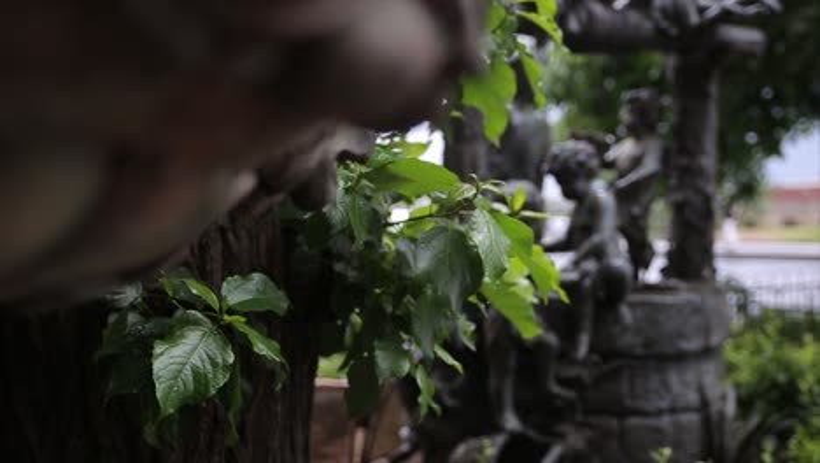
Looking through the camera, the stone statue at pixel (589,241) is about 4.762 metres away.
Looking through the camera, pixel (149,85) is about 1.990 metres away.
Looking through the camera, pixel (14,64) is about 1.982 metres away.
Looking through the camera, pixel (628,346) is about 4.938 metres away.
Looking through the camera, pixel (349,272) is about 2.730 metres away.
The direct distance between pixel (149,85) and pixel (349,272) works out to 0.832 metres.
